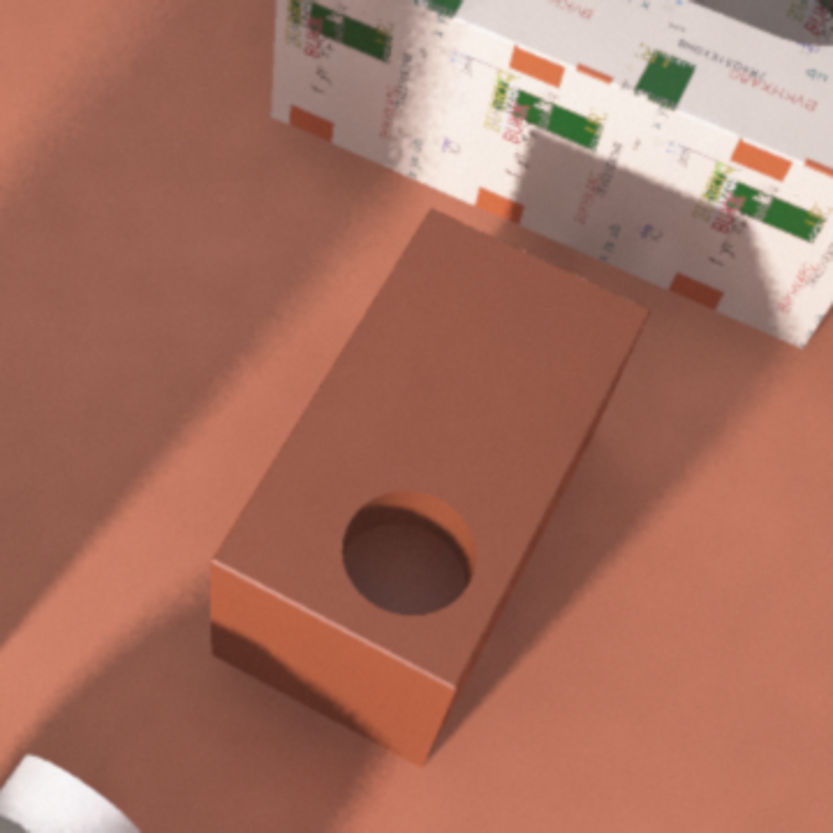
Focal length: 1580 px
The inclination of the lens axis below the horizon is 61°.
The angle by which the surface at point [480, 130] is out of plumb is 0°.
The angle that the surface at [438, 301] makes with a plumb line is 90°.
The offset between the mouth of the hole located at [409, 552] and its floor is 0.017 meters.
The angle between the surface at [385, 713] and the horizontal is 90°.
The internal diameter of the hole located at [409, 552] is 0.028 meters.
